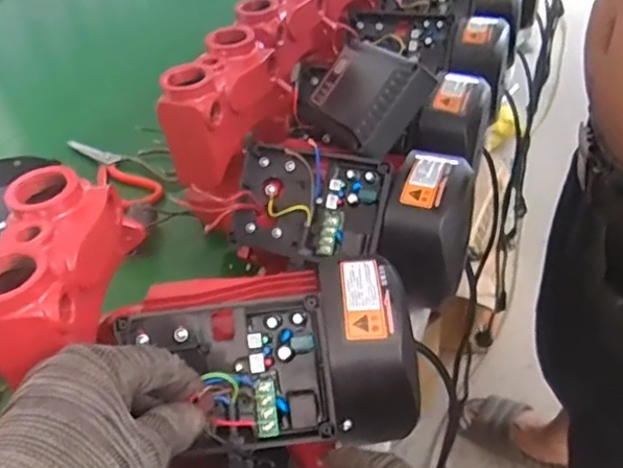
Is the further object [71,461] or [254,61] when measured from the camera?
[254,61]

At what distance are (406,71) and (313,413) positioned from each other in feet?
0.896

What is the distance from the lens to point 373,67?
1.910 ft

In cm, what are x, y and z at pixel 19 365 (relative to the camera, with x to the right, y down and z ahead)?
(-15.5, 6.9, 31.7)

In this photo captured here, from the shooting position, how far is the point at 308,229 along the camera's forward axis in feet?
1.581

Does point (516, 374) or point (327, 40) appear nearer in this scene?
point (327, 40)

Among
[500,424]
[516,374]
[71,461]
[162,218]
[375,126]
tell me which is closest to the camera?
[71,461]

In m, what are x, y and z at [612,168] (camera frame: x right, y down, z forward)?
(0.264, -0.057, 0.525)

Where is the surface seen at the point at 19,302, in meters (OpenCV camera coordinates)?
(-0.147, 0.034, 0.301)

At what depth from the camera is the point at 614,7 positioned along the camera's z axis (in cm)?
46.6

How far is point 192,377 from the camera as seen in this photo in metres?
0.340

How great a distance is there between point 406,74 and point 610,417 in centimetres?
42.4

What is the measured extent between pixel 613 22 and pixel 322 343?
0.346m

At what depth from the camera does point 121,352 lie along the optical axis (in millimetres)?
294

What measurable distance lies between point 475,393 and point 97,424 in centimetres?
128.4

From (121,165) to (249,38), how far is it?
0.295 metres

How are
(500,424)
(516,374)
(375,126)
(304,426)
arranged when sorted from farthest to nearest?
(516,374) > (500,424) > (375,126) > (304,426)

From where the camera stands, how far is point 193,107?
0.443m

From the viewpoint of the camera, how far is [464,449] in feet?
3.925

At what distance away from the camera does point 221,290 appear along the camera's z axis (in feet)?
1.400

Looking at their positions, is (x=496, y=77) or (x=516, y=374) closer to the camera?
(x=496, y=77)

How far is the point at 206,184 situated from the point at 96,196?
0.131 meters

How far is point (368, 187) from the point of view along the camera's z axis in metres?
0.462
